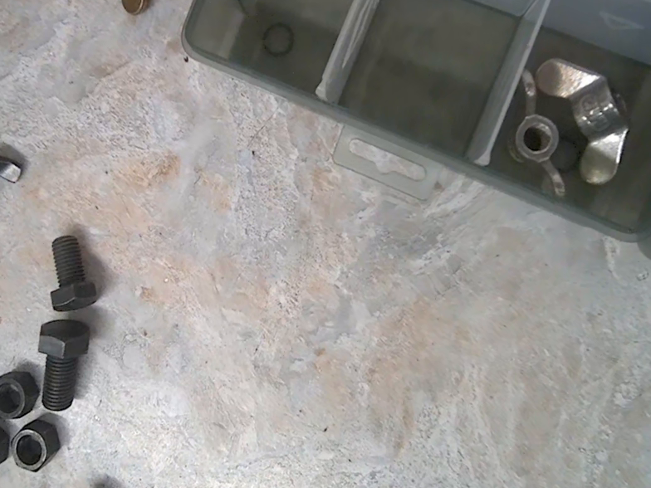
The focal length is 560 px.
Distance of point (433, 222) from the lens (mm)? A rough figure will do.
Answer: 273 millimetres
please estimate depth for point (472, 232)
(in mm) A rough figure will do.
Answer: 272 millimetres
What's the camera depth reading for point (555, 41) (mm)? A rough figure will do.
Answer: 256 millimetres
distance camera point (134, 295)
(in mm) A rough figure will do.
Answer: 288 millimetres
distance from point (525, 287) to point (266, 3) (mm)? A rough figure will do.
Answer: 179 millimetres
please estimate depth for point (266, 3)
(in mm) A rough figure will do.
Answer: 274 millimetres
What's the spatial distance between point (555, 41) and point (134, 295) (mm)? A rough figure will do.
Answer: 233 millimetres
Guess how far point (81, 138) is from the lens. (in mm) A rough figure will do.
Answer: 287 millimetres
